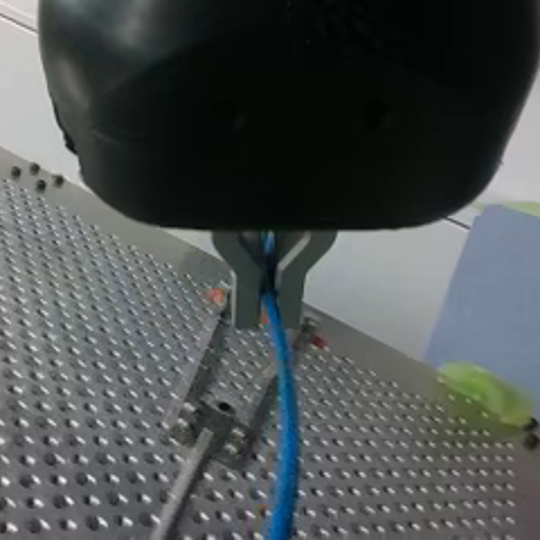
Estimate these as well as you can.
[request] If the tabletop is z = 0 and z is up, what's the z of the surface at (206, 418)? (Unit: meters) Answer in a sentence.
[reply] It's 0.118 metres up.
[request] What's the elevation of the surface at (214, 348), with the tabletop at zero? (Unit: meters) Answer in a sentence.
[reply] It's 0.144 metres up.
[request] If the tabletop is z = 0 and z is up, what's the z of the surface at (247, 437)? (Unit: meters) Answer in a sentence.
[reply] It's 0.118 metres up.
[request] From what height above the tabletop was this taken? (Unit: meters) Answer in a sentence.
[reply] It's 0.257 metres up.
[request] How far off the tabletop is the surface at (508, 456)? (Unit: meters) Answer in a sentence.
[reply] Its height is 0.000 metres.
